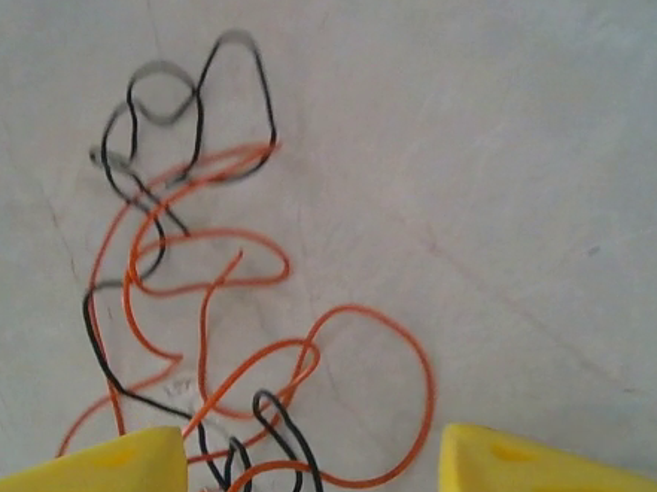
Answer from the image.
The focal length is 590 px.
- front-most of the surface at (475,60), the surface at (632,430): surface at (632,430)
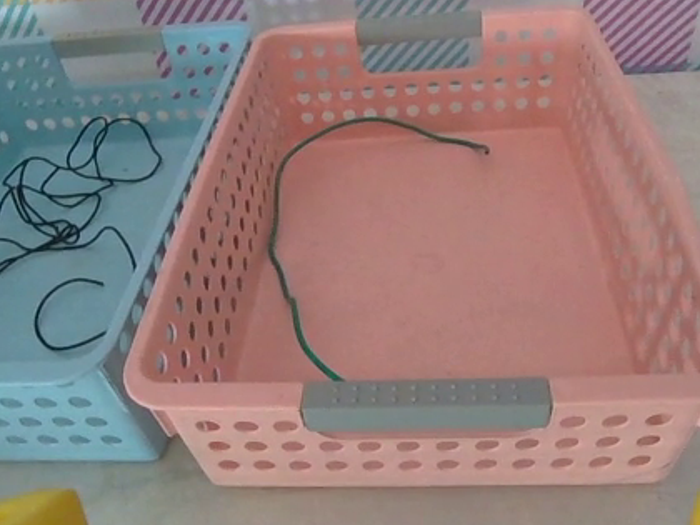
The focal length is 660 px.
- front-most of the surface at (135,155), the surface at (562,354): surface at (562,354)
